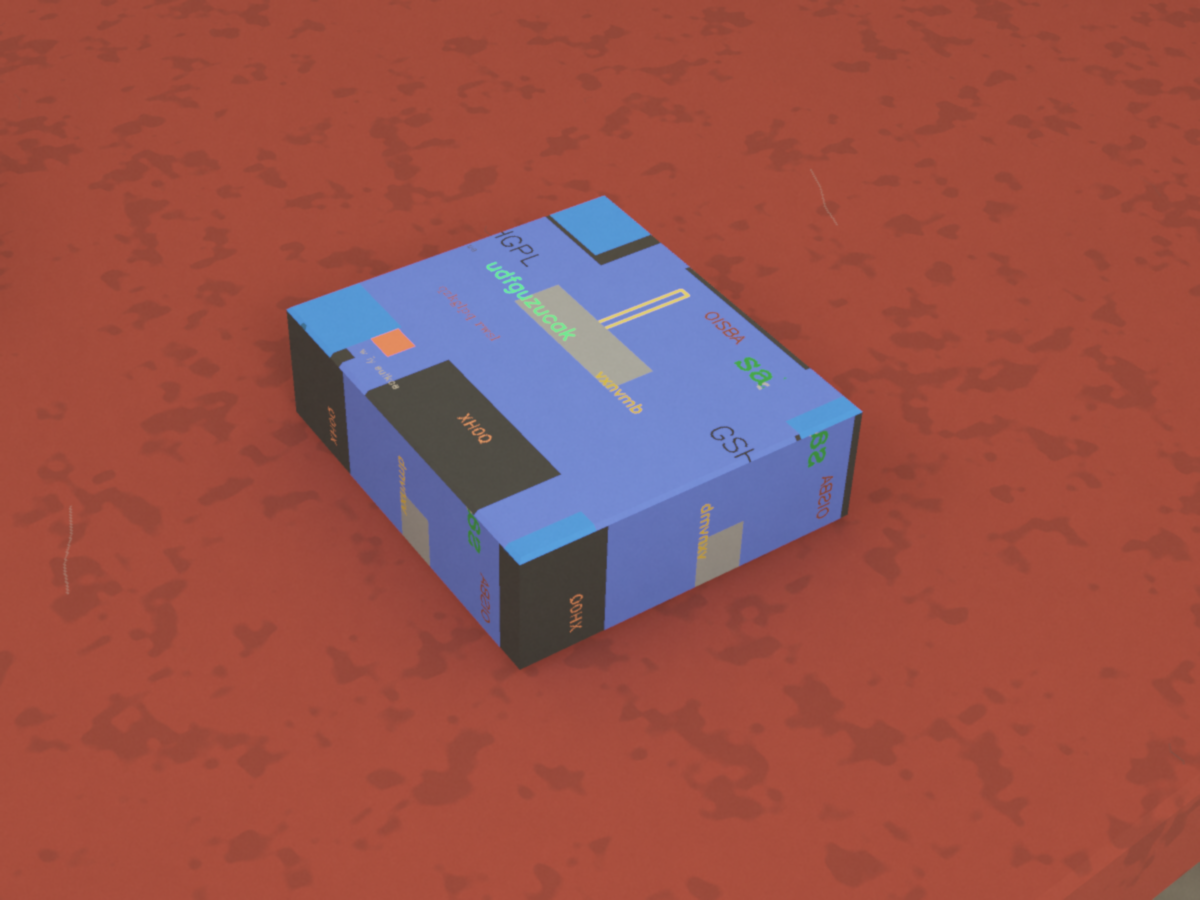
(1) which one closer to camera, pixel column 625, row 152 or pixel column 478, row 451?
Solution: Pixel column 478, row 451.
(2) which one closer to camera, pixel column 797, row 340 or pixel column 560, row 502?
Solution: Pixel column 560, row 502.
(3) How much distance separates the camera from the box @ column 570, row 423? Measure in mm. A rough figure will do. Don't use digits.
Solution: Three hundred fifty-eight millimetres.
